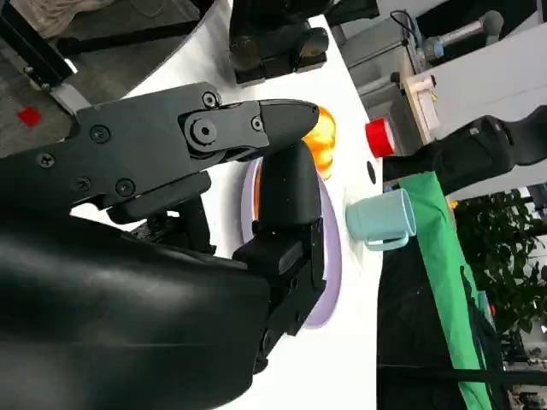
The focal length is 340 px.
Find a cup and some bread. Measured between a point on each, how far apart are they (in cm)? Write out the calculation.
Cup: at (382, 218), depth ≈ 52.9 cm
Bread: at (323, 137), depth ≈ 44.5 cm
Offset in the image plane ≈ 15.3 cm
Depth offset = 52.9 − 44.5 = 8.4 cm
Straight-line distance = √(offset in the image plane² + depth offset²) = √(15.3² + 8.4²) = 17.5 cm
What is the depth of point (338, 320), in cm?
44.2
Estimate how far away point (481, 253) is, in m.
3.65
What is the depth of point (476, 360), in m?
0.80
